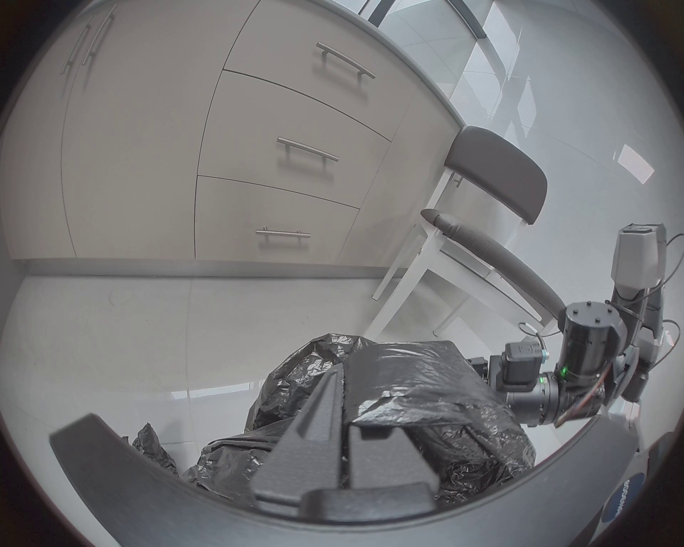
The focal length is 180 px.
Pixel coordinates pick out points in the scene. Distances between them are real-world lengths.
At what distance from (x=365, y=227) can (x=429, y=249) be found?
1.175 feet

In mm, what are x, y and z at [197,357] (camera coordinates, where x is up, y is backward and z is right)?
(-189, -333, -329)

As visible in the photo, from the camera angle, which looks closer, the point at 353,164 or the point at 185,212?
the point at 185,212

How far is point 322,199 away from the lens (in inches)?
19.16

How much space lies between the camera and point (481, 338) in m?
0.91

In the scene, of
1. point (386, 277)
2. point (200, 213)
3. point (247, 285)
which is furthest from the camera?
point (386, 277)

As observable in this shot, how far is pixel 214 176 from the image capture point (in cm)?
31.9

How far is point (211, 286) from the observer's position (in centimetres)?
50.4

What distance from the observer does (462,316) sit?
1003 mm

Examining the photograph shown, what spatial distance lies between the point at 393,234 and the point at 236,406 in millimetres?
741

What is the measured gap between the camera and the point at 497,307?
29.0 centimetres

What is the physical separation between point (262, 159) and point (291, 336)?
455 mm

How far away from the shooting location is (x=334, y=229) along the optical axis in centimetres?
57.4

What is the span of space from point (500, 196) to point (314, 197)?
606mm

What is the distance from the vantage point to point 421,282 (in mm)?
1167

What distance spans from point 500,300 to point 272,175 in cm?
55.1

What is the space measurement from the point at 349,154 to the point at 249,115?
0.26m

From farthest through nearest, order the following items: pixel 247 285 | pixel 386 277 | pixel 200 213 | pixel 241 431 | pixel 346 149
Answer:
pixel 386 277, pixel 247 285, pixel 346 149, pixel 200 213, pixel 241 431

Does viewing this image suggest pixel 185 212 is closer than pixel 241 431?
No

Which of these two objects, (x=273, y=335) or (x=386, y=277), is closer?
(x=273, y=335)

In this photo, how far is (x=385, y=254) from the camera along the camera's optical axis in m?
0.79

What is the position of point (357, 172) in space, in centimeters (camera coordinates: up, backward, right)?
(28.5, -47.5, 4.4)

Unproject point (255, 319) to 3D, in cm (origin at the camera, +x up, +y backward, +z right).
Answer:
(-12.9, -48.9, -24.4)
